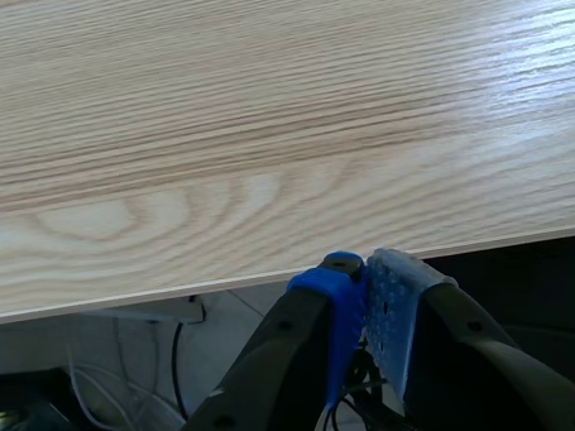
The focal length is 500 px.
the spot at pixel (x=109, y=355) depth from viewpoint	91.7 centimetres
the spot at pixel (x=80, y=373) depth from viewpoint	91.8 centimetres
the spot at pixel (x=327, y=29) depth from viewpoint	17.6 centimetres
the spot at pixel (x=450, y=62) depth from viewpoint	16.4 centimetres
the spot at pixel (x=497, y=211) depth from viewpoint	15.0 centimetres
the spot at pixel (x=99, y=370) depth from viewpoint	91.4 centimetres
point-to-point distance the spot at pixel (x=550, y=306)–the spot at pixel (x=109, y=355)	79.5 centimetres
